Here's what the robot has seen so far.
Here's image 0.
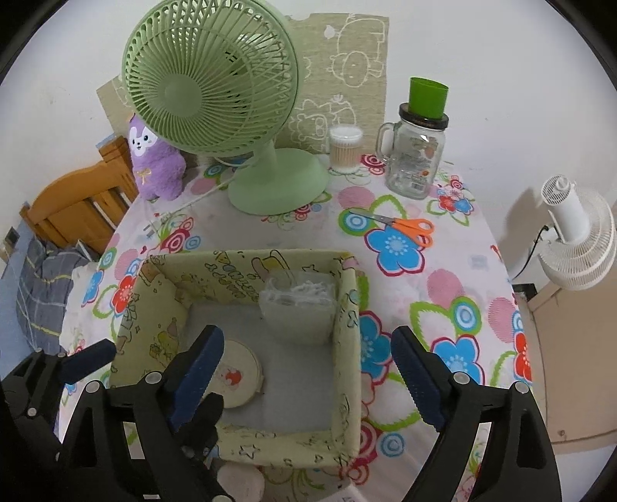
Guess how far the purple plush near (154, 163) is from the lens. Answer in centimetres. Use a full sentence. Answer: In this image, the depth of the purple plush near (154, 163) is roughly 34.5 centimetres.
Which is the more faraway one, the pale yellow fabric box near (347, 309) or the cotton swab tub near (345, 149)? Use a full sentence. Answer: Between the pale yellow fabric box near (347, 309) and the cotton swab tub near (345, 149), the more distant from the lens is the cotton swab tub.
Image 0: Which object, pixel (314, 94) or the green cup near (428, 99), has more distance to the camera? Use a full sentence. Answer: Looking at pixel (314, 94) and the green cup near (428, 99), the one further back is pixel (314, 94).
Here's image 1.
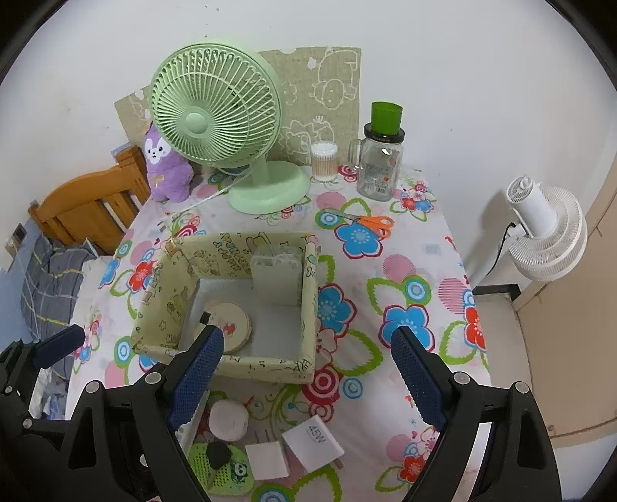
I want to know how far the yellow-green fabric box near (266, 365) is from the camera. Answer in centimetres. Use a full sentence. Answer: The distance between the lens and the yellow-green fabric box near (266, 365) is 18.4 centimetres.
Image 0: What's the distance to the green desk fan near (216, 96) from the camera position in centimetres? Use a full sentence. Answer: The range from the camera to the green desk fan near (216, 96) is 16.3 centimetres.
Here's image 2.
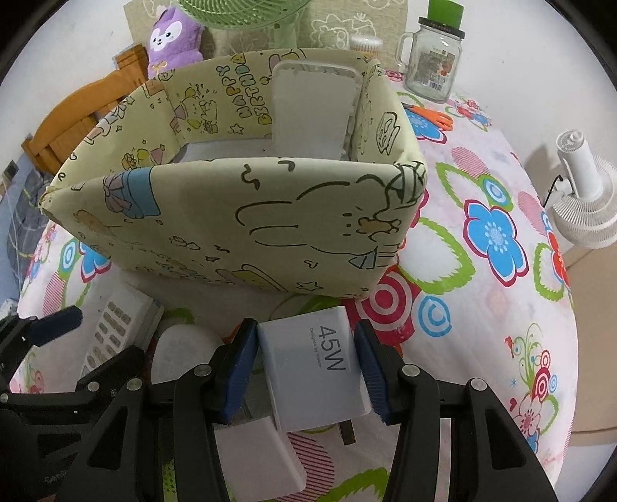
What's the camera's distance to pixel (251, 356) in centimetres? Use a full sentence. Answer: Seen from the camera, pixel (251, 356) lies at a depth of 9.5 centimetres.
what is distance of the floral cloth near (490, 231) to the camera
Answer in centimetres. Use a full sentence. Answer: From where the picture was taken, the floral cloth near (490, 231) is about 16.1 centimetres away.
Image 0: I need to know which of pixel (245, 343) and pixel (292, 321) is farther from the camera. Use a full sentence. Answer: Out of pixel (245, 343) and pixel (292, 321), the one further from the camera is pixel (245, 343).
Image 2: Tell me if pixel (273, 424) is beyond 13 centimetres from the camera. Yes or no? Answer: no
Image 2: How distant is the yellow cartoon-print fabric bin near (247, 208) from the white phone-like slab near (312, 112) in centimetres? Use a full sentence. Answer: The estimated distance from the yellow cartoon-print fabric bin near (247, 208) to the white phone-like slab near (312, 112) is 11.4 centimetres.
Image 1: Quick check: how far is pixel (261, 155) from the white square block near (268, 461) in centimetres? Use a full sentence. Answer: The distance separating pixel (261, 155) and the white square block near (268, 461) is roughly 40.2 centimetres.
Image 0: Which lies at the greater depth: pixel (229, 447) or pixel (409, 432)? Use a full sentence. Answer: In terms of distance to the camera, between pixel (229, 447) and pixel (409, 432) the larger belongs to pixel (409, 432).
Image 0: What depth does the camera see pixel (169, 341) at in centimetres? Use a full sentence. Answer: The camera sees pixel (169, 341) at a depth of 21.3 centimetres.
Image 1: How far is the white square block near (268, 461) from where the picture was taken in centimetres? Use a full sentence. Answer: In camera coordinates, the white square block near (268, 461) has a depth of 18.7 centimetres.
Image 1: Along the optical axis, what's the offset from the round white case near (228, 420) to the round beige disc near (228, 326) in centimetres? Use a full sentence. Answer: The round beige disc near (228, 326) is more remote from the camera than the round white case near (228, 420) by 7.3 centimetres.
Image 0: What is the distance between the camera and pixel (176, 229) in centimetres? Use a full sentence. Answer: The range from the camera to pixel (176, 229) is 35.9 centimetres.
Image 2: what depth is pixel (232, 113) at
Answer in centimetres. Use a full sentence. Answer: Seen from the camera, pixel (232, 113) lies at a depth of 17.2 centimetres.
